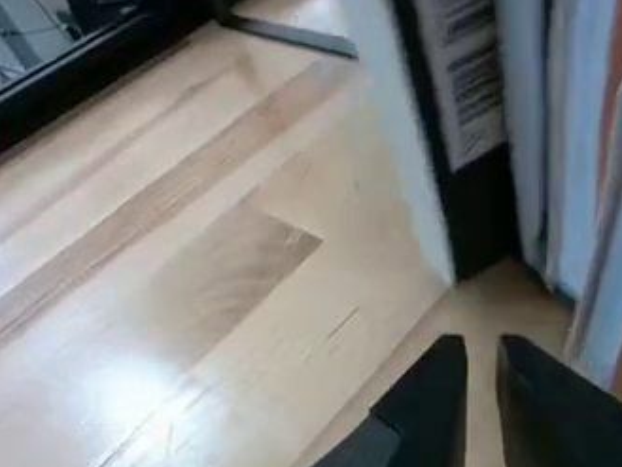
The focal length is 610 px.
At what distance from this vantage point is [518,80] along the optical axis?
11.6 centimetres

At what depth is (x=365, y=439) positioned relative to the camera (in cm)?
6.7

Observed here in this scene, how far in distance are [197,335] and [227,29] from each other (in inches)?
8.44

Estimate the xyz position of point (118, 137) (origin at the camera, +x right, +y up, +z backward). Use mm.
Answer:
(-83, 43, -293)

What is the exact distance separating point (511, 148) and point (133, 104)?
22.6 cm

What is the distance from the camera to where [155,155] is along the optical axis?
26.9 centimetres

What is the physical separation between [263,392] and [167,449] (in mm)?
27

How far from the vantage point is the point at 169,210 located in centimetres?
23.6

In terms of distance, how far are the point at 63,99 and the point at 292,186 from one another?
16.3 centimetres

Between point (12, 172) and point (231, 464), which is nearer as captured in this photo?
point (231, 464)

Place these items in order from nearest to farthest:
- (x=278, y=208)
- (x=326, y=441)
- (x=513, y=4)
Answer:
(x=513, y=4), (x=326, y=441), (x=278, y=208)

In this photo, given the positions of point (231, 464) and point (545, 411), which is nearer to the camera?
point (545, 411)

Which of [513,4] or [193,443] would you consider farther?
[193,443]

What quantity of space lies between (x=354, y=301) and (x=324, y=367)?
22 millimetres

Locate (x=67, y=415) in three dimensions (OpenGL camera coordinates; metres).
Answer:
(-0.065, -0.050, -0.179)

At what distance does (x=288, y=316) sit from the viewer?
0.578 ft

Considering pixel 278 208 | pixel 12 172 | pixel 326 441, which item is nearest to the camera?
pixel 326 441

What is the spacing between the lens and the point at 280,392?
0.517 ft

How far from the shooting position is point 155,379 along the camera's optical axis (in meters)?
0.18

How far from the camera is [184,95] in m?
0.30

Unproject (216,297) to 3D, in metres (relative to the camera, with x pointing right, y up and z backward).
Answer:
(-0.027, -0.020, -0.192)

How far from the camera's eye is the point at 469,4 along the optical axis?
10.9 cm

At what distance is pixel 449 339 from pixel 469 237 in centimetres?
5.2
